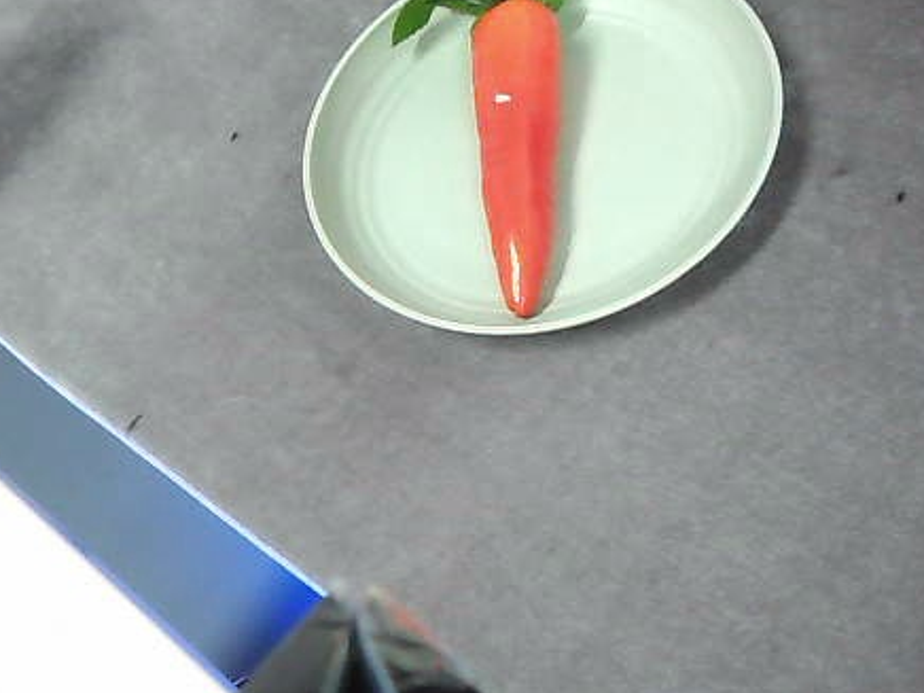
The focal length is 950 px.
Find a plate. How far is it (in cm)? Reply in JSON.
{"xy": [670, 119], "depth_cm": 40.4}
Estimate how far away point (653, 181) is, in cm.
39.6
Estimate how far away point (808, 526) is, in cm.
33.3
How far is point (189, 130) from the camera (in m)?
0.490
